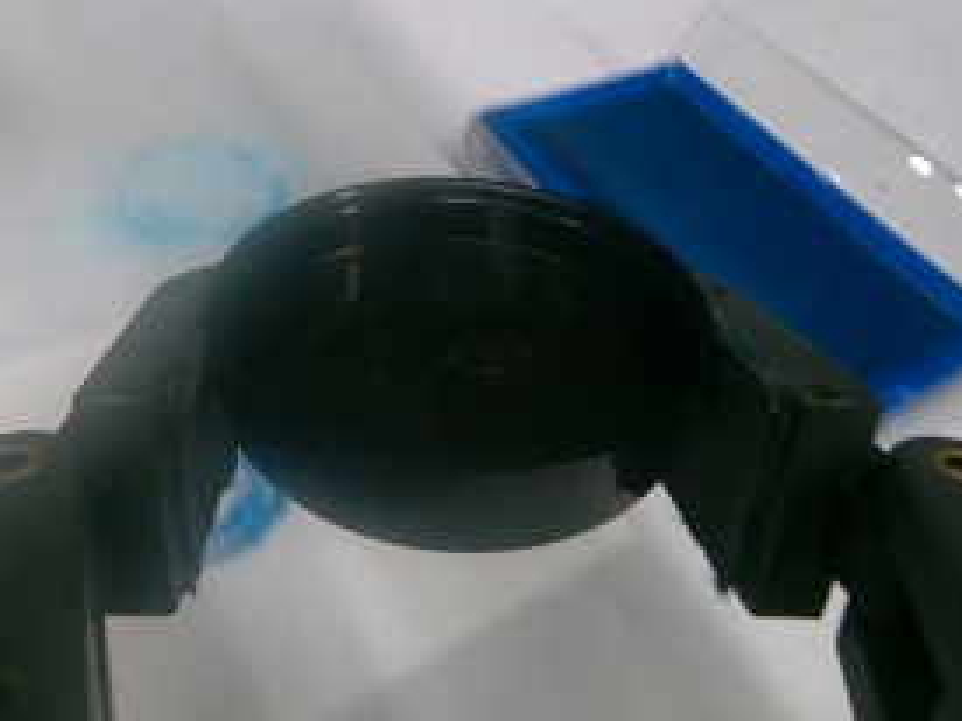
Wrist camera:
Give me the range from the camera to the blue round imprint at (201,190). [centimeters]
22 cm.
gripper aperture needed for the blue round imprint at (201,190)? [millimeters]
48 mm.
